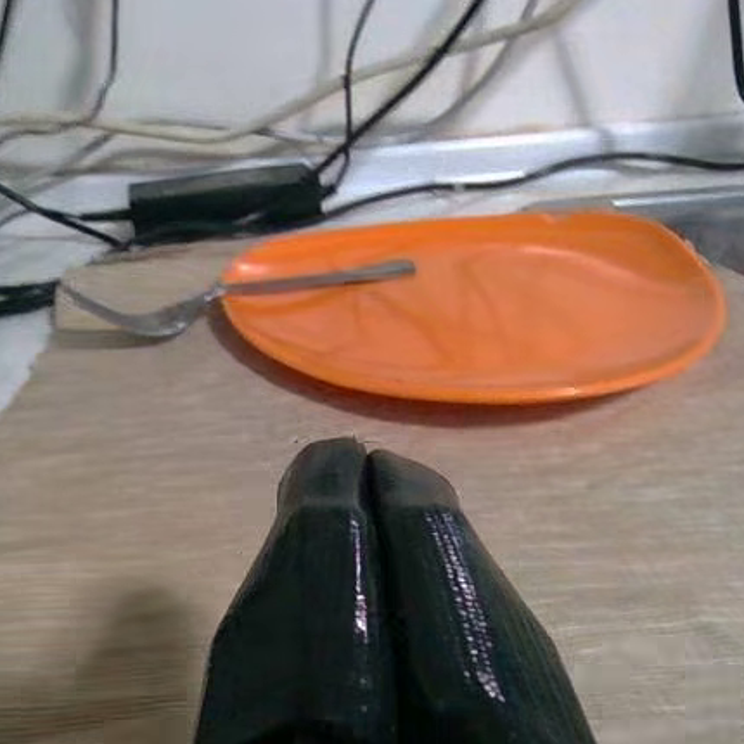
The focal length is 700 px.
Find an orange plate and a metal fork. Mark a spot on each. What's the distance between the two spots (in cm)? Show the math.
Orange plate: pixel (526, 307), depth ~ 32.7 cm
Metal fork: pixel (168, 320), depth ~ 33.5 cm
Gap across the image ~ 16.9 cm
Depth gap = 33.5 - 32.7 = 0.8 cm
Distance = sqrt(gap across the image**2 + depth gap**2) = sqrt(16.9**2 + 0.8**2) = 16.9 cm
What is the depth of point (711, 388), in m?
0.26
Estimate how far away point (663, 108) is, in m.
0.54
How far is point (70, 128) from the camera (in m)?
0.49
